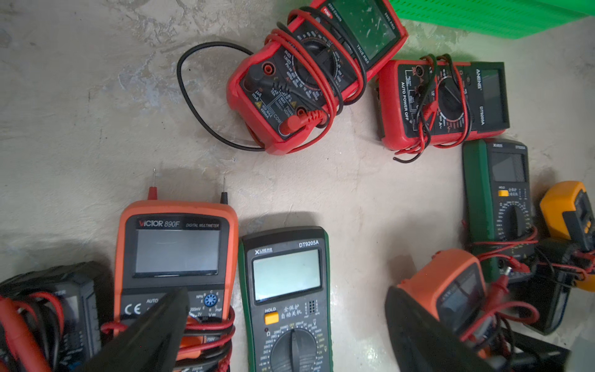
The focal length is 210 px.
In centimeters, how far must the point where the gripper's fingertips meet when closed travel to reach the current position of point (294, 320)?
11.3

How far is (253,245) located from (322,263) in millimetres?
67

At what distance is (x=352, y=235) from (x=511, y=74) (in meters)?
0.341

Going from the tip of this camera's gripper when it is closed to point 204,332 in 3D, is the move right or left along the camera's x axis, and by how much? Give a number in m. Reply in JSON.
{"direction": "left", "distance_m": 0.059}

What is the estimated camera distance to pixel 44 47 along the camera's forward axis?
16.1 centimetres

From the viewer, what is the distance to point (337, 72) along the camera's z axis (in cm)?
17.3

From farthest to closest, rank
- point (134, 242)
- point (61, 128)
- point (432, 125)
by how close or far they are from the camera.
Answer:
point (432, 125) → point (61, 128) → point (134, 242)

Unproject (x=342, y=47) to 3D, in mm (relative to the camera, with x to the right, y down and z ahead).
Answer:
(43, -98, 162)

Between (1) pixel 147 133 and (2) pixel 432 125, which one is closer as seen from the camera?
(1) pixel 147 133

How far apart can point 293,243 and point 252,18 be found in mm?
208

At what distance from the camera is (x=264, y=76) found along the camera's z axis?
0.157 meters

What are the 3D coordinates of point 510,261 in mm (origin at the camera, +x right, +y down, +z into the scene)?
(262, 89, 244)

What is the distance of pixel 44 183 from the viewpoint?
6.30 inches

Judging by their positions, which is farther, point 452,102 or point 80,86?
point 452,102

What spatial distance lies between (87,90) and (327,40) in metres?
0.200

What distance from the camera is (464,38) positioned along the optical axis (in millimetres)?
282

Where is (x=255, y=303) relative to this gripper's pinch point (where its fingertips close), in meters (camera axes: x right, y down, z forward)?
(-0.027, 0.048, 0.083)

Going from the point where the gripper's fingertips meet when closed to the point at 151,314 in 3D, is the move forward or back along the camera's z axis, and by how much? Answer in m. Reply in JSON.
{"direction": "back", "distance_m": 0.020}

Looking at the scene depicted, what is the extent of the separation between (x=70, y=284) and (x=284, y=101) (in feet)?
0.629

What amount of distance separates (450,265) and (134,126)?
319 mm

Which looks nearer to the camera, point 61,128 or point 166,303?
point 166,303

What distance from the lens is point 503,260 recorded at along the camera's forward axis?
0.816ft

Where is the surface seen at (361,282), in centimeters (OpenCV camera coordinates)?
(8.3, 10.9, 23.5)

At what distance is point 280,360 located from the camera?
7.18 inches

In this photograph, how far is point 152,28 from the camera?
18.1cm

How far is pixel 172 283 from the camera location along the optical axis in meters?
0.146

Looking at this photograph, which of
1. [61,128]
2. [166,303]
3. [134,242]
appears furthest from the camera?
[61,128]
